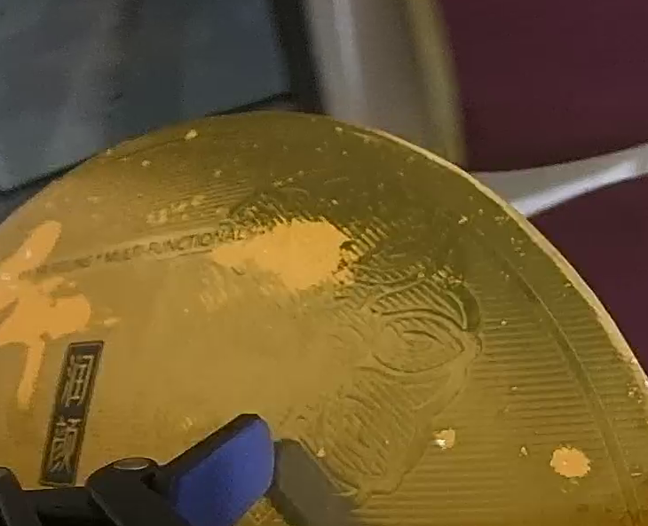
Does the point at column 123, row 70 appear closer to the camera than the point at column 233, row 446 in this picture?

no

Of the point at column 15, row 124 and the point at column 364, row 447, which is a longer way from the camera?

It would be the point at column 15, row 124.

which of the point at column 285, row 3 and the point at column 485, row 105 does the camera see from farther away

The point at column 285, row 3 sits farther back.

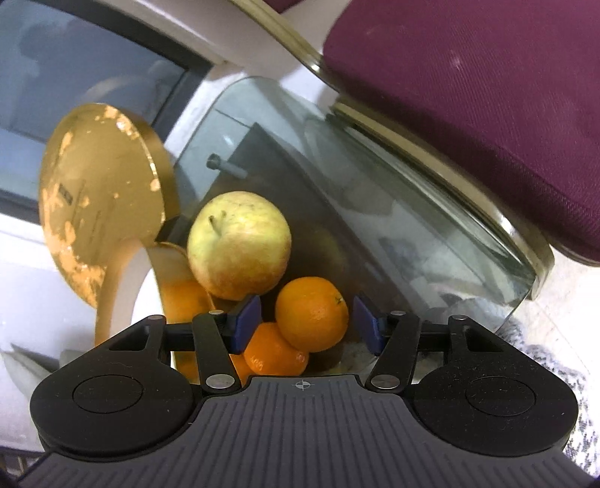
Does the point at column 477, row 173 appear closer to the camera than the point at column 152, row 171 in this picture?

yes

Of the point at column 359, row 41 and the point at column 104, row 111, which is a longer way from the camera?

It would be the point at column 104, row 111.

which of the point at column 413, row 139 and the point at column 182, row 94 does the camera see from farther away

The point at column 182, row 94 sits farther back.

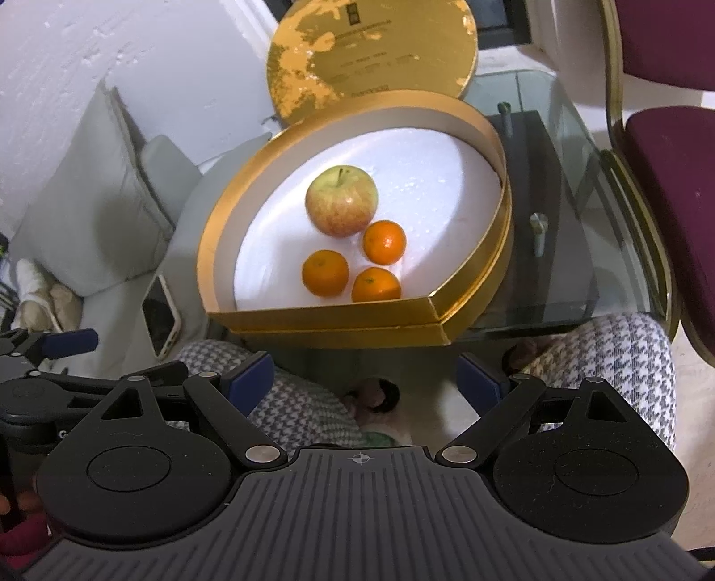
Does the point at column 382, row 332 appear closer to the camera than the point at column 226, row 240 in this picture?

yes

Of the point at column 143, row 287 and the point at column 582, row 316, which is a longer way from the camera?

It would be the point at column 143, row 287.

which of the point at column 409, row 224 and the point at column 523, row 54 does the camera see from farther away

The point at column 523, row 54 sits farther back.

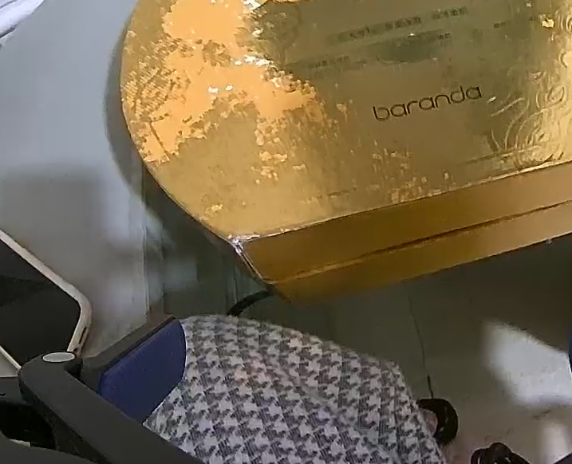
Does the point at column 1, row 249 appear closer to the camera than the point at column 476, row 91 in this picture?

no

Of the point at column 260, row 242 and the point at column 542, row 289, which is a longer way from the camera?

It would be the point at column 542, row 289.

which of the point at column 522, row 306 and the point at column 363, row 111 does the camera see from farther away

The point at column 522, row 306 sits farther back.

